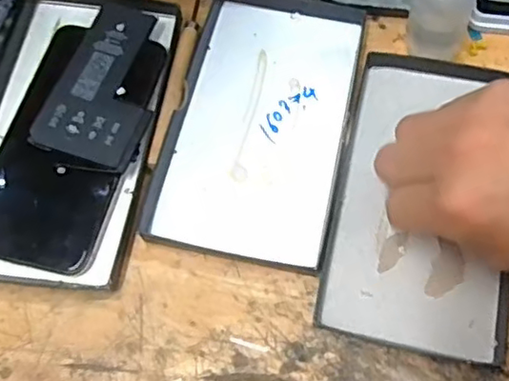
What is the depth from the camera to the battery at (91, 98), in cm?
39.1
